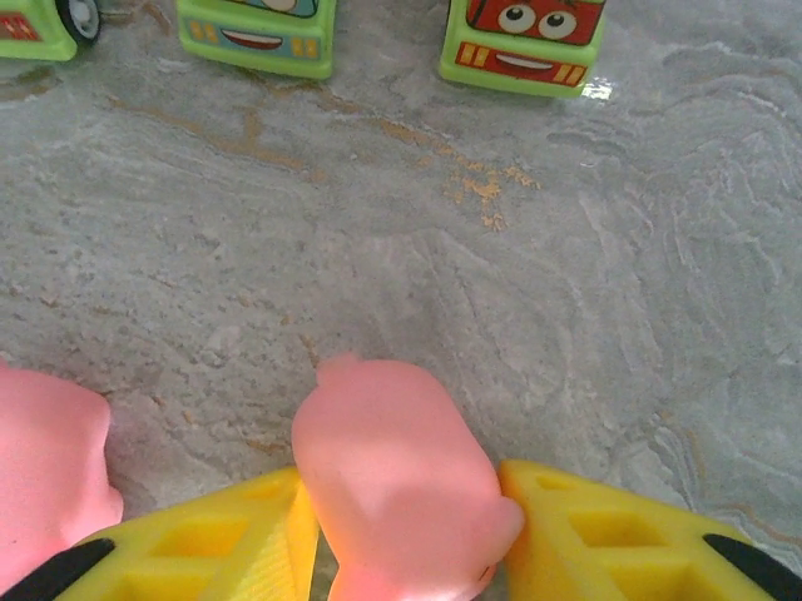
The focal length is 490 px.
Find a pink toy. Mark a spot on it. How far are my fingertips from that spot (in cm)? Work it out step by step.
Where the fingertips would meet: at (408, 486), depth: about 9.3 cm
Pink toy: at (419, 525), depth: about 7.2 cm
Forward = object depth - fingertip depth = 7.2 - 9.3 = -2.1 cm
Right of the fingertips: about 0.1 cm
Down from the fingertips: about -0.2 cm
Total distance = sqrt(forward^2 + right^2 + down^2) = sqrt((-2.1)^2 + 0.1^2 + (-0.2)^2) = 2.1 cm
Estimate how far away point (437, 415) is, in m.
0.080
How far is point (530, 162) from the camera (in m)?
0.104
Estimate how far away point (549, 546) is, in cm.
6.3
